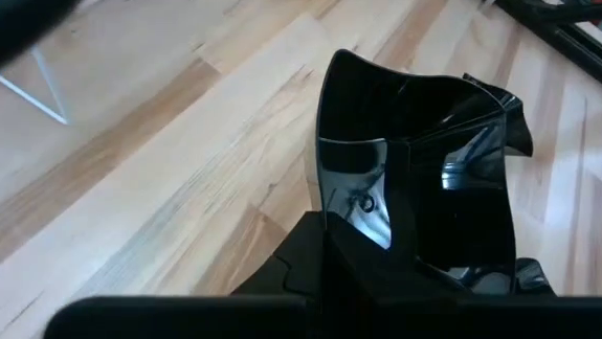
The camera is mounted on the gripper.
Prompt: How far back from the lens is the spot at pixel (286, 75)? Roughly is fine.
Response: 35 cm or so.

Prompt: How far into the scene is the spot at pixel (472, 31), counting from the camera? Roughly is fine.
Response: Roughly 52 cm.

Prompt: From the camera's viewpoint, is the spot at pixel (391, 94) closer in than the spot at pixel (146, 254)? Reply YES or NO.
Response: YES

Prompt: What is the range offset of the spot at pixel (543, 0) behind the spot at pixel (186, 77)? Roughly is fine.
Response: Around 31 cm deeper.

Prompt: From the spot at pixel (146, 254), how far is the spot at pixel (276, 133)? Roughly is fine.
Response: The distance is about 15 cm.

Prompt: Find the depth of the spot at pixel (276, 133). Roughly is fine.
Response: I'd estimate 31 cm.

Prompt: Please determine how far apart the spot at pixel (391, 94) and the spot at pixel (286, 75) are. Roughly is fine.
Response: Close to 22 cm.

